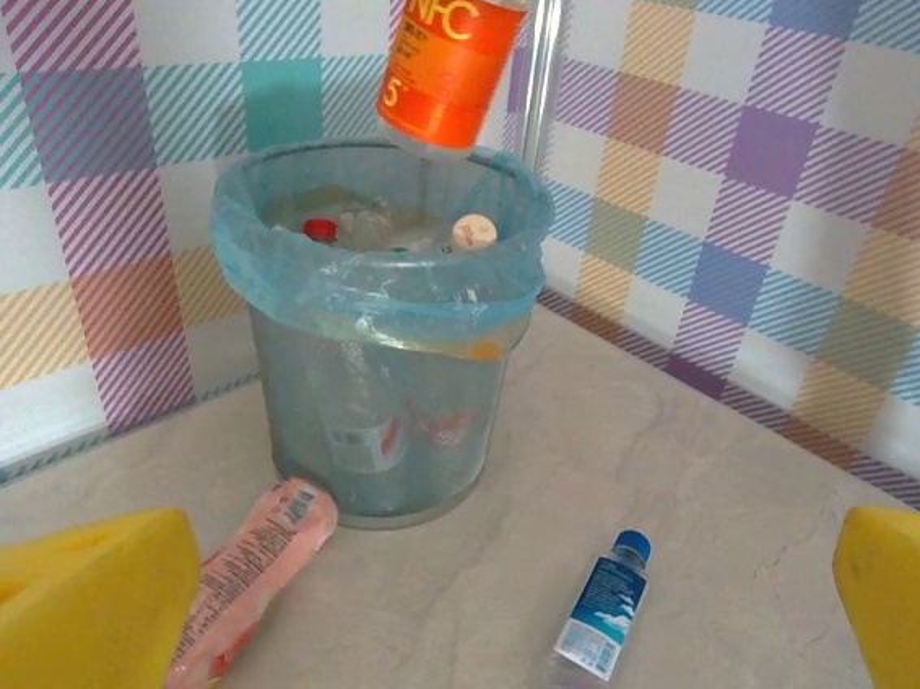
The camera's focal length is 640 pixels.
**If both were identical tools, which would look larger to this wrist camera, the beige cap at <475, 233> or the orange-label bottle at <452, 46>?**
the orange-label bottle

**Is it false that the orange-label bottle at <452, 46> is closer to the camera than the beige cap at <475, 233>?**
no

